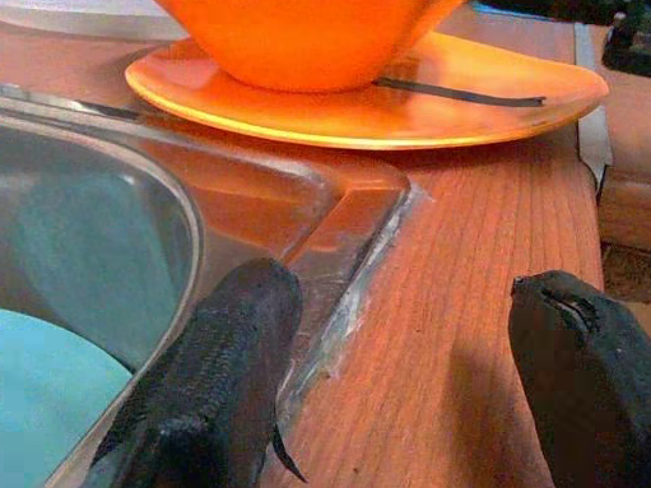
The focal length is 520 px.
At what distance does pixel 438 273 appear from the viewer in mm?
150

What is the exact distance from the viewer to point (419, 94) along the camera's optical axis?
0.269m

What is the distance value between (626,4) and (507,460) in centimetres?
14.9

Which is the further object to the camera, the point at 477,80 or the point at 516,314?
the point at 477,80

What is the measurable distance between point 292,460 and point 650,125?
268 millimetres

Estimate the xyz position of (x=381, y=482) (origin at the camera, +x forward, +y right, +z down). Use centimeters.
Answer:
(9.7, 1.1, 4.6)

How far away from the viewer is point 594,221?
0.597 ft

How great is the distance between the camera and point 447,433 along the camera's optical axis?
0.348 feet

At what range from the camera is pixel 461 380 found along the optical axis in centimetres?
11.7

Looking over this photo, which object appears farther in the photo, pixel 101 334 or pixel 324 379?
pixel 101 334

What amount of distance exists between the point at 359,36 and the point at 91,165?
122mm

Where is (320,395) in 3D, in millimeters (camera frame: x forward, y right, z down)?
(113, -1, 34)

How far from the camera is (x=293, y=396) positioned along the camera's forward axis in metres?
0.108

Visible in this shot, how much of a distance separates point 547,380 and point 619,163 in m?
0.180

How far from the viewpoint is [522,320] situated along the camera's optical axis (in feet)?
0.319

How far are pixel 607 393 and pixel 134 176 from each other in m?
0.180

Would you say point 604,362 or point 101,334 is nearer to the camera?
point 604,362

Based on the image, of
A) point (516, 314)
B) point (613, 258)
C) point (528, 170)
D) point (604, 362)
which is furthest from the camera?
point (613, 258)

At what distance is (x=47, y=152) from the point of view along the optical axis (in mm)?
220

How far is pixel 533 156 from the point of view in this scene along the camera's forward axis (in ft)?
0.718

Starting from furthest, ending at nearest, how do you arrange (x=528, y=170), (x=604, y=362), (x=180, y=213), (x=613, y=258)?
(x=613, y=258) → (x=528, y=170) → (x=180, y=213) → (x=604, y=362)

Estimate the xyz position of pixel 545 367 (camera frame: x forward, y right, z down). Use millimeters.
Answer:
(86, 38, 21)

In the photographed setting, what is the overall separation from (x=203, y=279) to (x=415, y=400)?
64 millimetres
